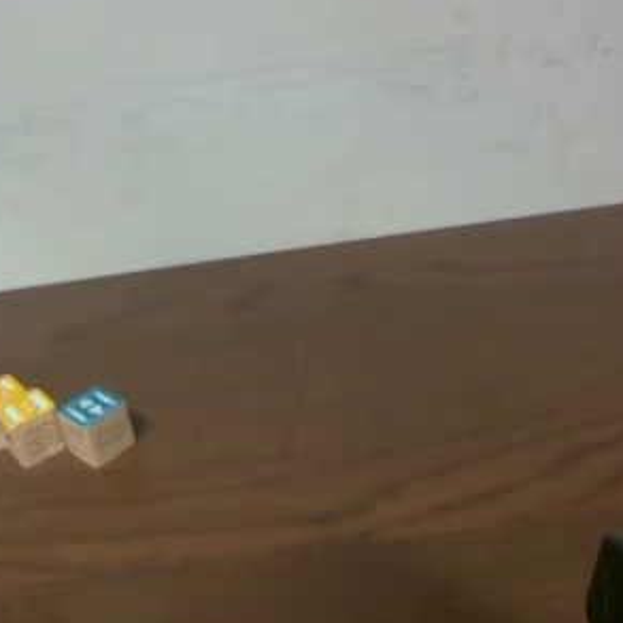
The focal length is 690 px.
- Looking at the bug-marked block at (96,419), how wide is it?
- roughly 4 cm
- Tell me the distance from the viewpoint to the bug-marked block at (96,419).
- roughly 38 cm
